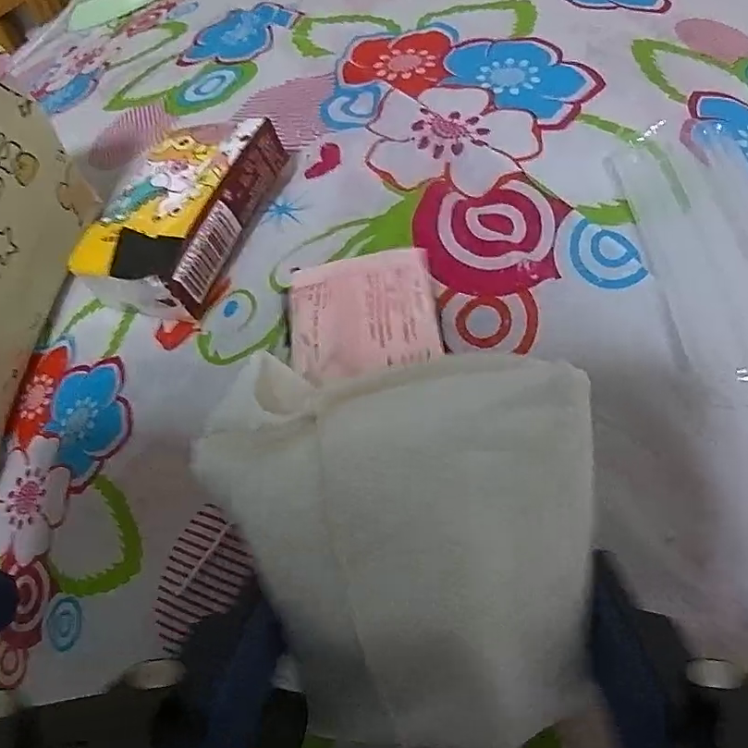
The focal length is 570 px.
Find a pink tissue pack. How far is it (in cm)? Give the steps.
Location: (366, 312)
Edge pixels: (289, 330), (435, 301)
Apparent size = sqrt((435 - 289)^2 + (330 - 301)^2) = 149 px
Physical size: about 4.1 cm
Depth = focal length * physical size / apparent size = 570 * 4.1 / 149 = 15.7 cm
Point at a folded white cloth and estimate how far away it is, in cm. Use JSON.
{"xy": [429, 525], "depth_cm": 9.7}
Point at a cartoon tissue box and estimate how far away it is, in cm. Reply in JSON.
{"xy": [181, 212], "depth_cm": 16.1}
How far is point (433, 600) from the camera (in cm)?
9.7
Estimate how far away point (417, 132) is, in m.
0.20
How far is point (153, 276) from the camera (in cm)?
15.3
